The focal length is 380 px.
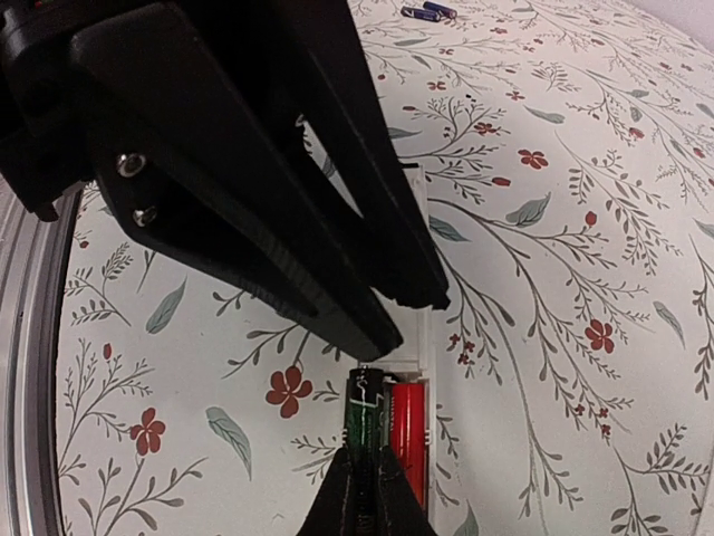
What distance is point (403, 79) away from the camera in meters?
0.248

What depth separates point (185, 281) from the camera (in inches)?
6.61

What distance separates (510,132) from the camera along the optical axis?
0.203 metres

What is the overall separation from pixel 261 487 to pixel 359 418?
0.164ft

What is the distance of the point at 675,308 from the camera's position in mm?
127

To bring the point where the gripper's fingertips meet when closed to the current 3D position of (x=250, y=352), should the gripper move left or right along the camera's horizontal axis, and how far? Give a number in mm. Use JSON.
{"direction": "left", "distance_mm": 44}

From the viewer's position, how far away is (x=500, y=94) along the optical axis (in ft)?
0.748

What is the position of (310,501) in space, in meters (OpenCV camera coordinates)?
(-0.016, 0.079, 0.110)

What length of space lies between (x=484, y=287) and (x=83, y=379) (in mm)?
188

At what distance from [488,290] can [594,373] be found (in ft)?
0.178

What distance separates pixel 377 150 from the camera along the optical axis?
6.9 cm

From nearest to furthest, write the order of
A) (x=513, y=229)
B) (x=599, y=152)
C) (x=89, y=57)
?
1. (x=89, y=57)
2. (x=513, y=229)
3. (x=599, y=152)

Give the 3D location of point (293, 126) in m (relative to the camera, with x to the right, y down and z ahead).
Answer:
(-0.013, -0.028, 0.073)

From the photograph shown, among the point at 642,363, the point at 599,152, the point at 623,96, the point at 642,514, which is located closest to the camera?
the point at 642,514

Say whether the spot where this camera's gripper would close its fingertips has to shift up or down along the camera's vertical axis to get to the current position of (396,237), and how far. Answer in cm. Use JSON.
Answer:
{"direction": "up", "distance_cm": 5.8}

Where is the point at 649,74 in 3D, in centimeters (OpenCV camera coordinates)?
(26.2, -17.2, 24.2)

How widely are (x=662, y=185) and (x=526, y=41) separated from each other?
0.629ft

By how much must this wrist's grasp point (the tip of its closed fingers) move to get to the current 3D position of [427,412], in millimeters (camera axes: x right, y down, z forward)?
(19, -8, 13)

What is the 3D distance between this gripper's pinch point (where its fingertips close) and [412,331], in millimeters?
44

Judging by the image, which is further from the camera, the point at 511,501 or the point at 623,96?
the point at 623,96

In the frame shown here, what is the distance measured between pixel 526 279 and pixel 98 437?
19.5cm

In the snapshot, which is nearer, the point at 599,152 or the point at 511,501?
the point at 511,501

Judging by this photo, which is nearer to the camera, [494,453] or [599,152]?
[494,453]

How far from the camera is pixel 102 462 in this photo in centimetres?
12.0

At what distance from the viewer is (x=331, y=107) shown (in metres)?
0.065

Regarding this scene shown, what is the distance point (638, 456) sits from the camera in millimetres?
99

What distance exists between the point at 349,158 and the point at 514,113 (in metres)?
0.192
